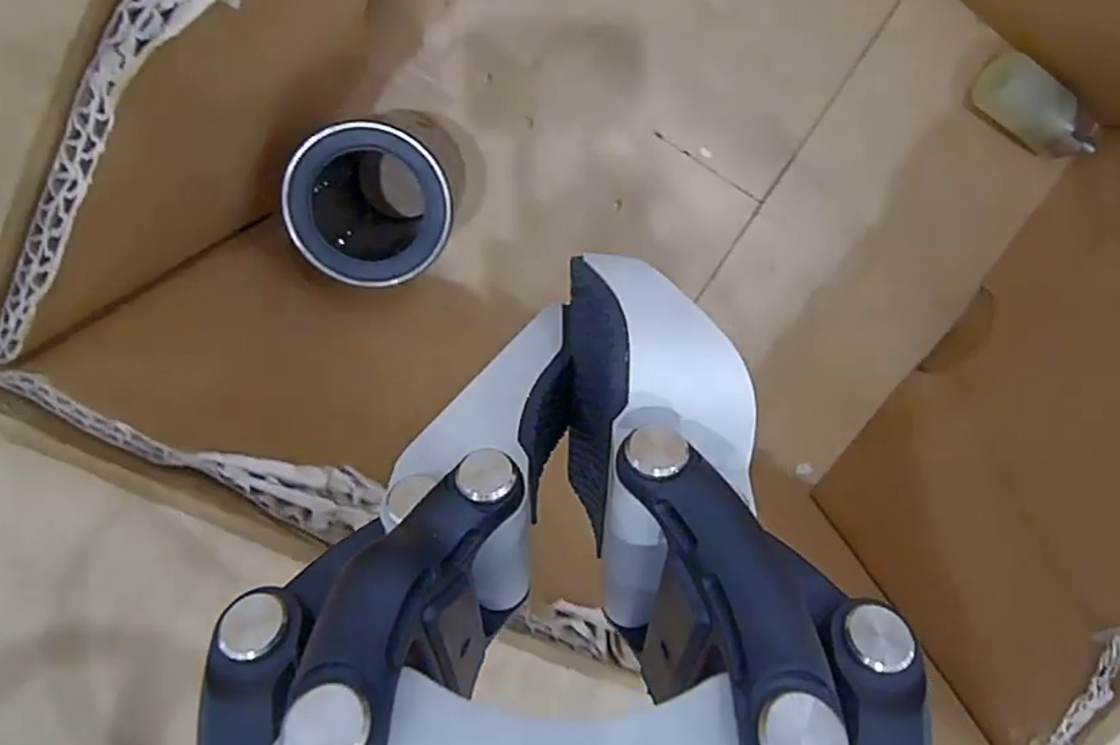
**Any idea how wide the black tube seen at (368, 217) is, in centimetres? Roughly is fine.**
The black tube seen at (368, 217) is approximately 5 centimeters in width.

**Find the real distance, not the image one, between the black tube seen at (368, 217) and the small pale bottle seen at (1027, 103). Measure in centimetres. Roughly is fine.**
The estimated distance from the small pale bottle seen at (1027, 103) to the black tube seen at (368, 217) is 27 centimeters.

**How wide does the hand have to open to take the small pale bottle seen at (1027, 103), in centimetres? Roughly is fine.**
The span of the small pale bottle seen at (1027, 103) from edge to edge is 3 centimeters.

